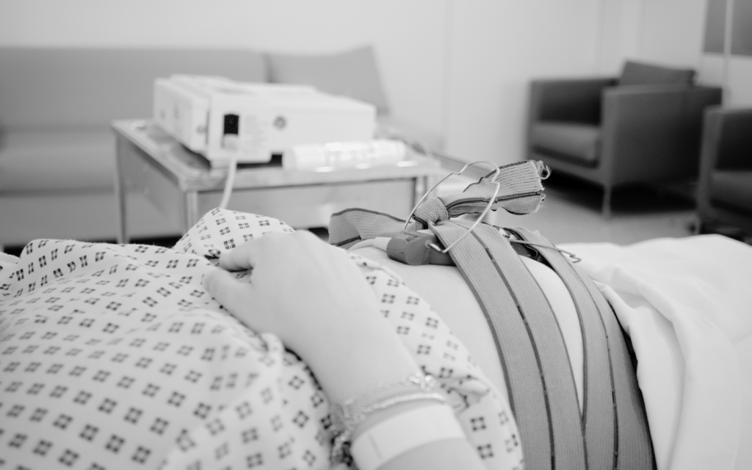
Tell me which of the pillow at 333,74 and the fetal monitor machine sits nearer to the lens.
Answer: That's the fetal monitor machine.
What is the length of the fetal monitor machine at its widest or tallest, whichever is longer?
Answer: 1.5 feet.
